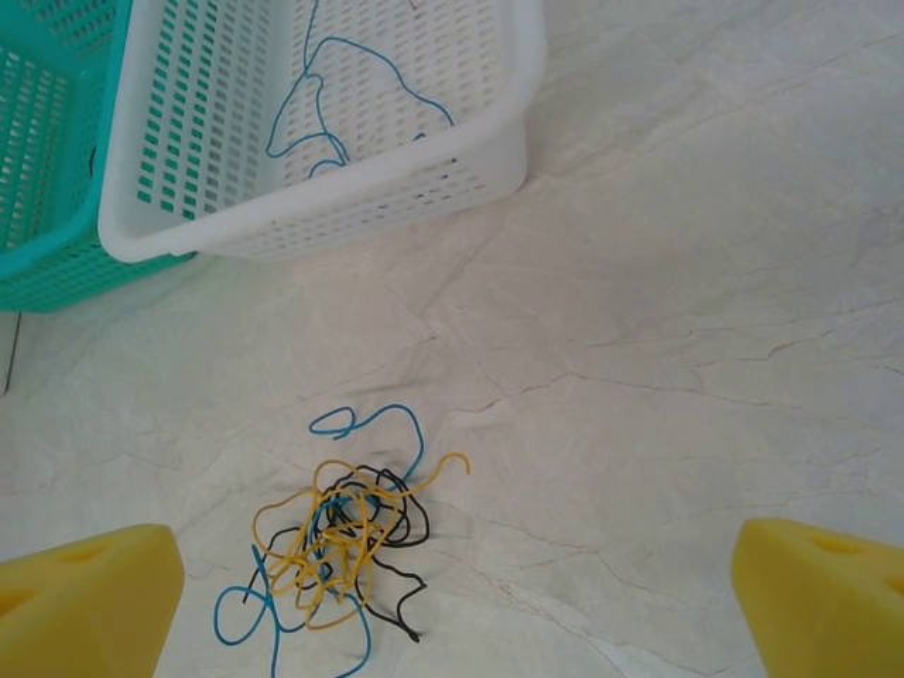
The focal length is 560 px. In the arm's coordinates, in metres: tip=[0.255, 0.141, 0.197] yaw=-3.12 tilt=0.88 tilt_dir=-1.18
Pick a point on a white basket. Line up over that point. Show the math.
White basket: at (212, 67)
Spot straight below the gripper: (618, 540)
Offset right in the image ≈ -0.241 m
Offset up in the image ≈ 0.328 m
Image right, in the arm's axes = (cos(yaw), sin(yaw)) = (cos(-3.12), sin(-3.12)) = (-1.000, -0.022)
Image up, in the arm's axes = (-sin(yaw), cos(yaw)) = (0.022, -1.000)
Move = offset right · image right + offset up · image up = -0.241 · (-1.000, -0.022) + 0.328 · (0.022, -1.000) = (0.248, -0.323) m
New position = tip + move = (0.255, 0.141) + (0.248, -0.323) = (0.503, -0.182) m
Length of the move = √(0.248² + (-0.323)²) = 0.407 m
Lined up to begin with (within 0.02 m)? 0.407 ≥ 0.02, so no
